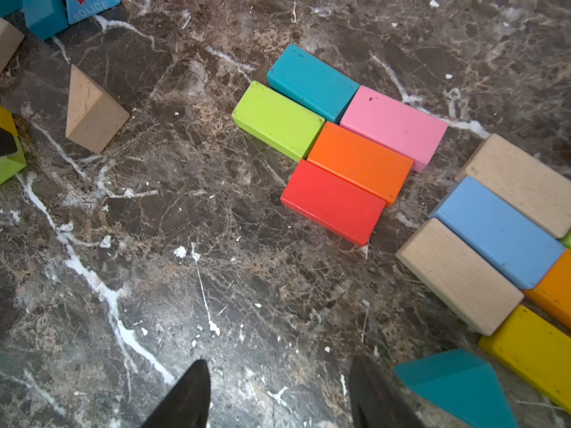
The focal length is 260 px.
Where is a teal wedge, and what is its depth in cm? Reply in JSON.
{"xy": [462, 390], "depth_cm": 12.1}
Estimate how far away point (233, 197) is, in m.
0.19
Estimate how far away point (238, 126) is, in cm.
19.5
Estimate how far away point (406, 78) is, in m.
0.18
